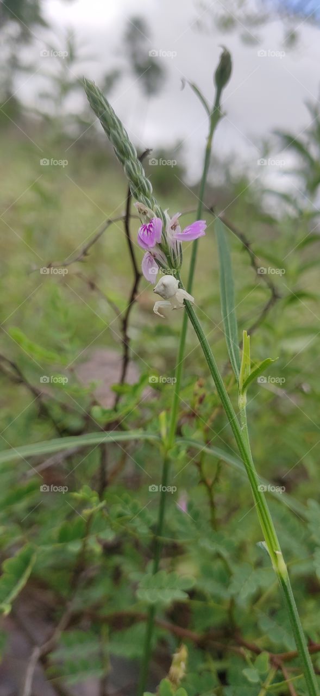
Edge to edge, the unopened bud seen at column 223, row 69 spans 0.4 centimetres.
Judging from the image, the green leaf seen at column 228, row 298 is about 4.0 centimetres long.
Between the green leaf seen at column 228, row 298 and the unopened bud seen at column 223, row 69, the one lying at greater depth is the unopened bud.
